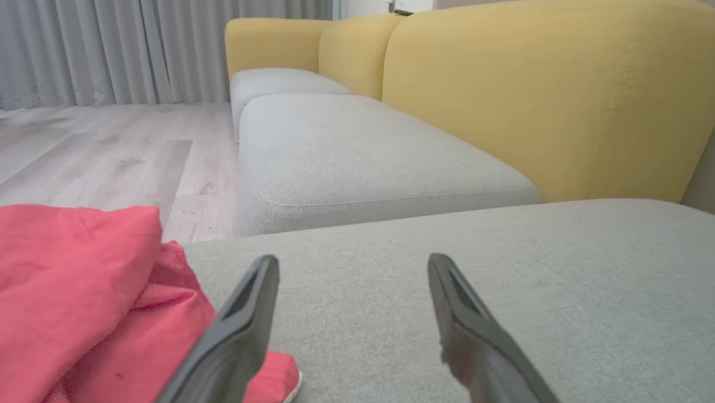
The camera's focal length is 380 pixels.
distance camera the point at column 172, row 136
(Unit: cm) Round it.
221 centimetres.
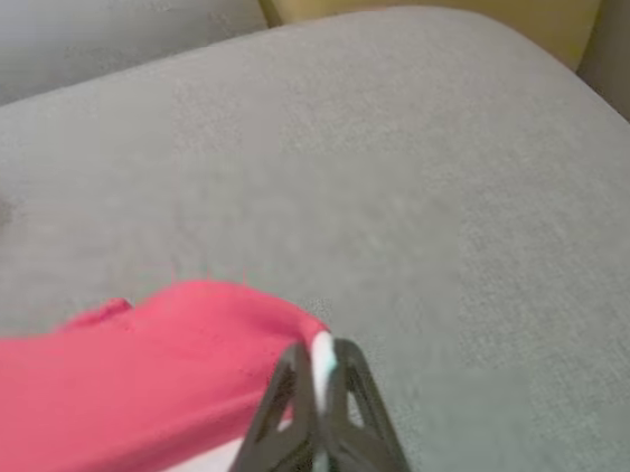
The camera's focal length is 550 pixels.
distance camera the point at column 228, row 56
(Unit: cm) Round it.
39 centimetres.
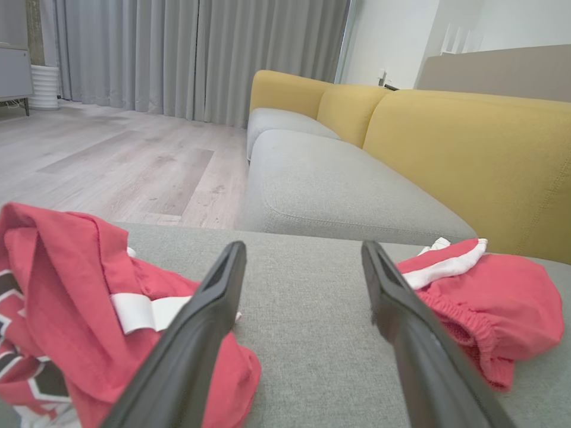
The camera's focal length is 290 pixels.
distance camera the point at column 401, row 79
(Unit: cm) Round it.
187 centimetres.
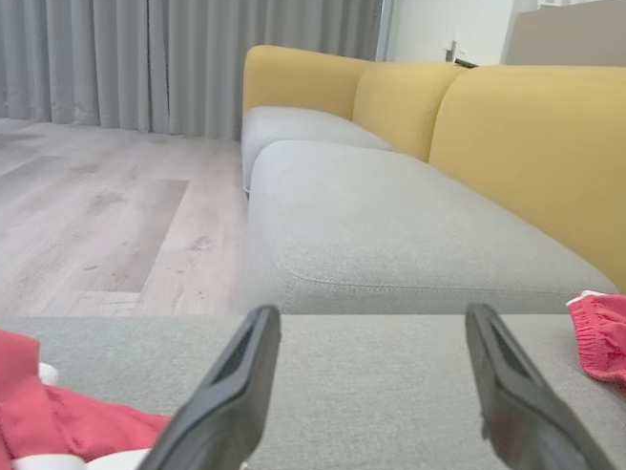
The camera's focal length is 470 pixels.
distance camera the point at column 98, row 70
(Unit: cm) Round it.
329 centimetres.
